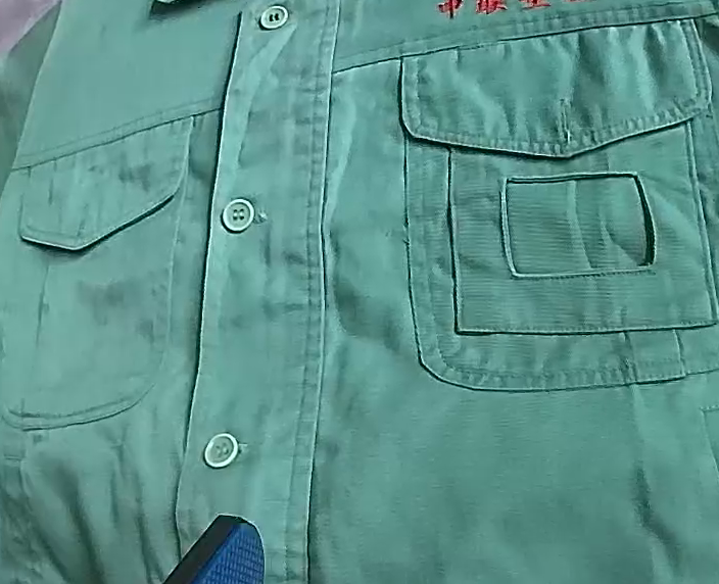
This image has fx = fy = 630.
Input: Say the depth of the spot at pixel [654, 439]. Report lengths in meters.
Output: 0.195
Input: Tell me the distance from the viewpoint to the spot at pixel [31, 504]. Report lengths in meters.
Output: 0.263
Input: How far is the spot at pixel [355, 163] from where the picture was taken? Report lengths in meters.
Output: 0.266
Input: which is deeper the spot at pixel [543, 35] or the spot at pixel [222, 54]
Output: spot at pixel [222, 54]
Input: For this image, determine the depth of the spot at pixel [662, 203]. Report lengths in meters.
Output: 0.225
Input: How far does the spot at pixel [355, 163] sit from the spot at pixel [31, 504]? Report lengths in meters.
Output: 0.223
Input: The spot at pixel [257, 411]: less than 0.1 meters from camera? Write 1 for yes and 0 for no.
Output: 0
